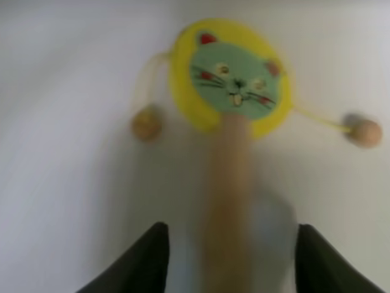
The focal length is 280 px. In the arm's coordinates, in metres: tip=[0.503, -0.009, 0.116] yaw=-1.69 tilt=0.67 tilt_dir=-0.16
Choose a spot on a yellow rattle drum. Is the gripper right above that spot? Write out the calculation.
Yellow rattle drum: pixel (232, 75)
Where the gripper would land: (213, 223)
Gap right in the image ≈ 0.006 m
Gap up in the image ≈ 0.060 m
Image right, in the arm's axes = (cos(yaw), sin(yaw)) = (cos(-1.69), sin(-1.69)) = (-0.119, -0.993)
Image up, in the arm's axes = (-sin(yaw), cos(yaw)) = (0.993, -0.119)
Move = gap right * image right + gap up * image up = 0.006 * (-0.119, -0.993) + 0.060 * (0.993, -0.119) = (0.059, -0.013) m
Goal = tip + move = (0.503, -0.009) + (0.059, -0.013) = (0.562, -0.022) m
Length of the move = sqrt(0.059^2 + (-0.013)^2) = 0.060 m
Lined up (within 0.02 m)? 0.060 >= 0.02, so no
